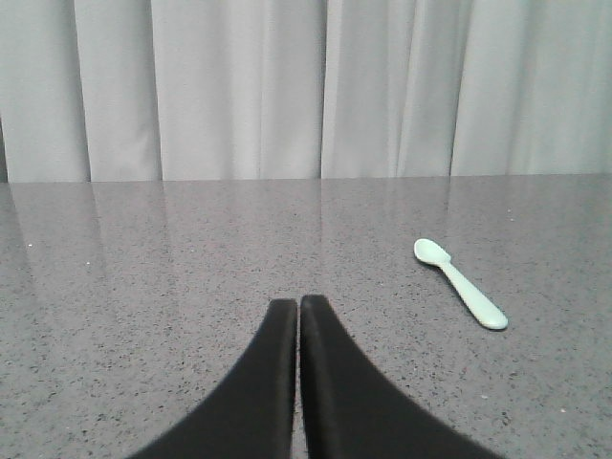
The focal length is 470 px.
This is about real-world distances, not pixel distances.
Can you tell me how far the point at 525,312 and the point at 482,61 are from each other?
0.51m

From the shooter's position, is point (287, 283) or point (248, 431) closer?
point (248, 431)

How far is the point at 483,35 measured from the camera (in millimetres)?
763

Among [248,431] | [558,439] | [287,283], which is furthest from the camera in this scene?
[287,283]

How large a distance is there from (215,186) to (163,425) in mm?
525

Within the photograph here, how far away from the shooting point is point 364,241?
548 mm

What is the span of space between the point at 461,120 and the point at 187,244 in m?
0.52

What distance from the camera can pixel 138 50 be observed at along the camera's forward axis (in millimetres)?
755

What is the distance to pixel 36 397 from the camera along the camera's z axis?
302 millimetres

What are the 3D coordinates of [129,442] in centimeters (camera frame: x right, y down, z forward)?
(-9.1, 12.8, 26.6)

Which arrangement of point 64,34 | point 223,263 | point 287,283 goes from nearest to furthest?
point 287,283
point 223,263
point 64,34

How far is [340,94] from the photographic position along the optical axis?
0.78 meters

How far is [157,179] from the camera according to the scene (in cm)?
82.0

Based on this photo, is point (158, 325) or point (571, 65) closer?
point (158, 325)

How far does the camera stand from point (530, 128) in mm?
834

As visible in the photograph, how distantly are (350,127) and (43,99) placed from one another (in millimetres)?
497

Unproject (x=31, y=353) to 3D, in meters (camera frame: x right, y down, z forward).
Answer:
(-0.190, 0.103, 0.347)

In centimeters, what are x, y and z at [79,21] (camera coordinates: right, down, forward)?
(-32.6, -28.6, 73.0)

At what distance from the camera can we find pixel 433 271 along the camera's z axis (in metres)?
0.47

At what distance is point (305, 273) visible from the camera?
469 millimetres

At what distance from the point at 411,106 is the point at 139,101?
17.54 inches

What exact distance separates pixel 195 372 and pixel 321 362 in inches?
10.29
